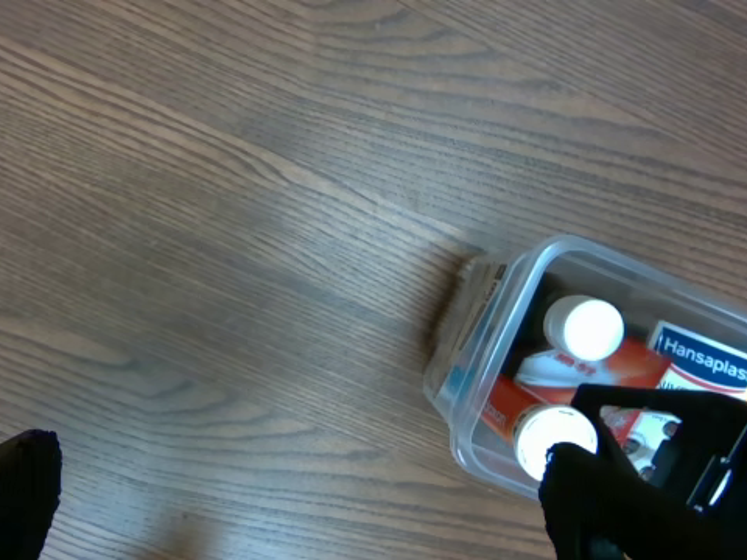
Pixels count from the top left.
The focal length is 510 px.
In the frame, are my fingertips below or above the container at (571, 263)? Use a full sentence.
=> In the frame, the fingertips are below the container at (571, 263).
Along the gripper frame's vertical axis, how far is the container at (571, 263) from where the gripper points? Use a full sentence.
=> The gripper's vertical error to the container at (571, 263), expressed in its own frame, is 3.6 cm down.
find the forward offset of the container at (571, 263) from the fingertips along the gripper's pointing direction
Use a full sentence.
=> The approach depth from the fingertips to the container at (571, 263) is about 17.2 cm.
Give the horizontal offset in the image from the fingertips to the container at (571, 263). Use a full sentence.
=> Seen from the wrist camera, the container at (571, 263) is offset from the fingertips by 14.4 cm right.
